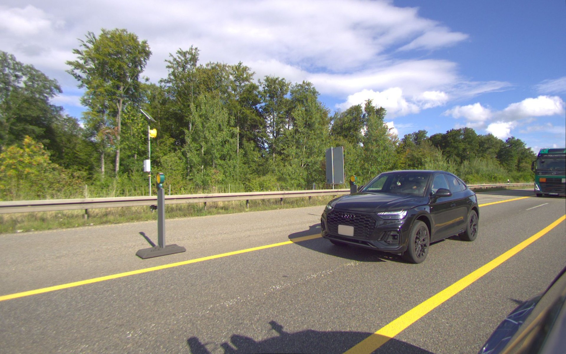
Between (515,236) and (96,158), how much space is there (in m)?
57.8

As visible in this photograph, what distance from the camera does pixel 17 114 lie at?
162 ft

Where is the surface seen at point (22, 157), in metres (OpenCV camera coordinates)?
(-14.92, -0.90, 17.02)

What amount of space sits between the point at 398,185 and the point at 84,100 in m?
58.8

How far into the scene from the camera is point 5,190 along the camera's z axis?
1727 cm

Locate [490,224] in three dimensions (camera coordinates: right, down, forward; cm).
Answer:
(655, 152, 904)

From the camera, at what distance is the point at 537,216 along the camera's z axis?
11.1 m

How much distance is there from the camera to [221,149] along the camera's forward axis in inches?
1020

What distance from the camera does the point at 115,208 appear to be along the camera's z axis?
1061 cm

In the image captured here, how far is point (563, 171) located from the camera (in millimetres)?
22193

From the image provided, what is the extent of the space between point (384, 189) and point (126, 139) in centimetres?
2987

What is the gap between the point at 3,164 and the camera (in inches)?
631

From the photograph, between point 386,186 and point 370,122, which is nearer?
point 386,186

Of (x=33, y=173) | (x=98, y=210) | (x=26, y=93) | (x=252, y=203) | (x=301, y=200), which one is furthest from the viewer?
(x=26, y=93)

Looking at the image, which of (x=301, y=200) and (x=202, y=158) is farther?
(x=202, y=158)

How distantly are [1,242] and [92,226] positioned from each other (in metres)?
2.03

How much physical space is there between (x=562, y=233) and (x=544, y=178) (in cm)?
2037

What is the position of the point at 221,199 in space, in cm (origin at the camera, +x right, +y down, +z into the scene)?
(-230, 101, 1173)

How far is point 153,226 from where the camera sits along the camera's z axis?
27.1ft

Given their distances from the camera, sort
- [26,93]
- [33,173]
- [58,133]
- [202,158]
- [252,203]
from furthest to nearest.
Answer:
[58,133]
[26,93]
[202,158]
[33,173]
[252,203]

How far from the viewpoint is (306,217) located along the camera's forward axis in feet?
33.9

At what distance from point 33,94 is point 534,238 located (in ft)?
231
